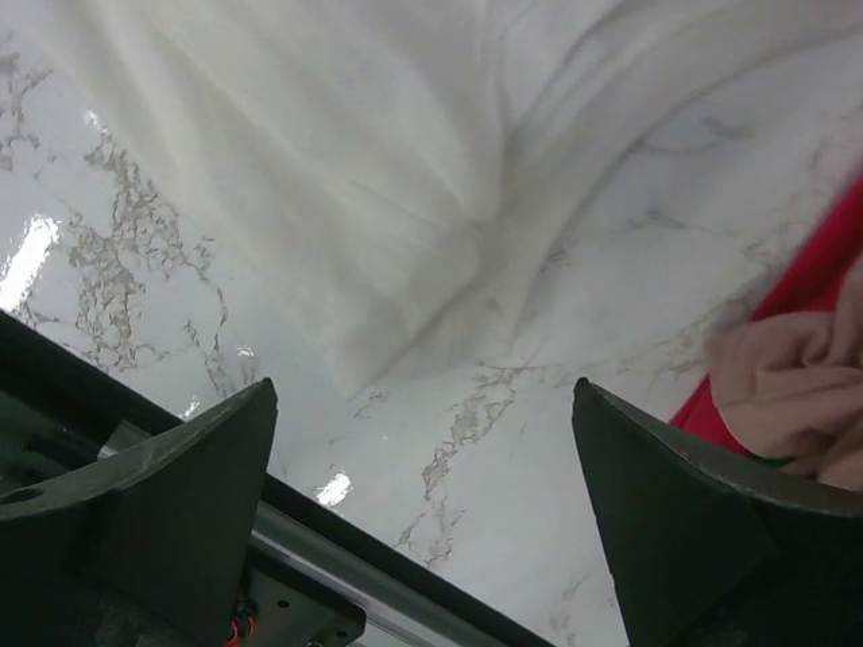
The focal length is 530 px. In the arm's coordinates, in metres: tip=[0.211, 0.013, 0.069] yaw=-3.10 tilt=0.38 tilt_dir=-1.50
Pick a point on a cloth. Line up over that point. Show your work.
Cloth: pixel (391, 155)
Going straight down, the gripper lands at: (424, 301)
Gap right in the picture ≈ -0.012 m
Gap up in the picture ≈ 0.056 m
Picture right, in the arm's axes = (cos(yaw), sin(yaw)) = (cos(-3.10), sin(-3.10)) = (-0.999, -0.042)
Picture up, in the arm's axes = (-sin(yaw), cos(yaw)) = (0.042, -0.999)
Move = gap right * picture right + gap up * picture up = -0.012 * (-0.999, -0.042) + 0.056 * (0.042, -0.999) = (0.014, -0.055) m
Goal = tip + move = (0.211, 0.013) + (0.014, -0.055) = (0.225, -0.042) m
Length of the move = sqrt(0.014^2 + (-0.055)^2) = 0.057 m
Lined up before moving (within 0.02 m)? 0.057 >= 0.02, so no
